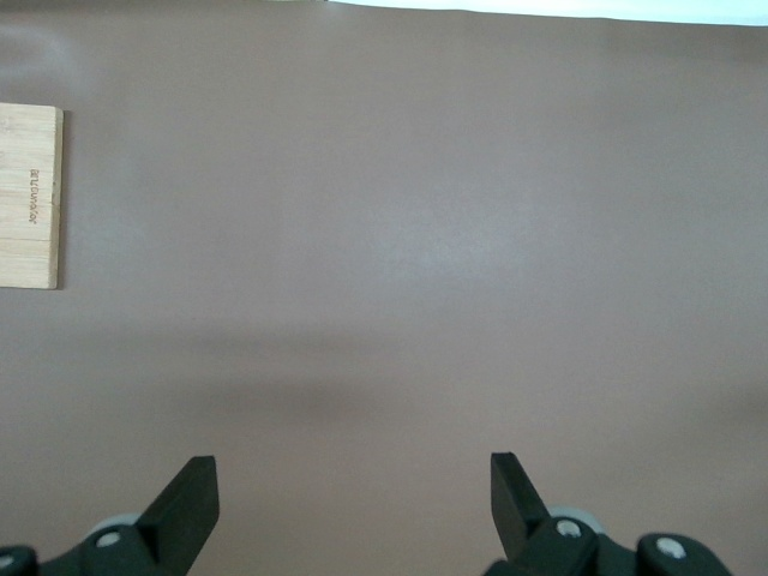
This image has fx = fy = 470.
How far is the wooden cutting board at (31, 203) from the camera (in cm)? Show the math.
Physical size ≈ 23.6 cm
Endpoints: (31, 106), (31, 287)
Size in the image = 287 − 106 = 181 px
Distance = focal length × physical size ÷ size in the image = 470 × 23.6 ÷ 181 = 61.3 cm
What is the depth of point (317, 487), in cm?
63.7
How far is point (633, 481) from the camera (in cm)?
64.2
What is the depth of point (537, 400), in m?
0.636
